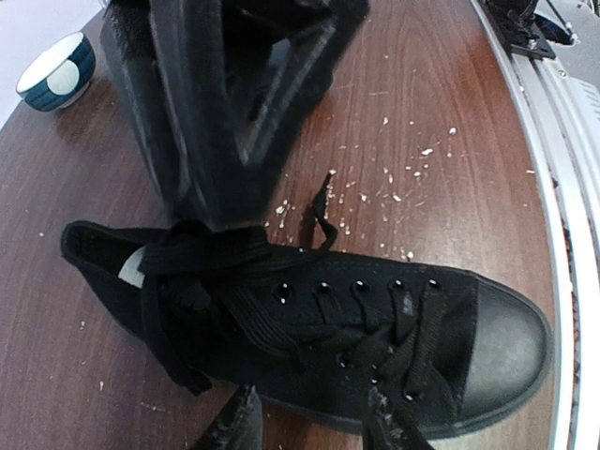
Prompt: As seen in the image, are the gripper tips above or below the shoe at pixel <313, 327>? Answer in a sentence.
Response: The gripper tips appear below the shoe at pixel <313, 327> in the image.

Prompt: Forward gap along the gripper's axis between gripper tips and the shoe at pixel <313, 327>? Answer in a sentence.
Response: Along the tool axis, the shoe at pixel <313, 327> sits beyond the tool tip by 3.0 cm.

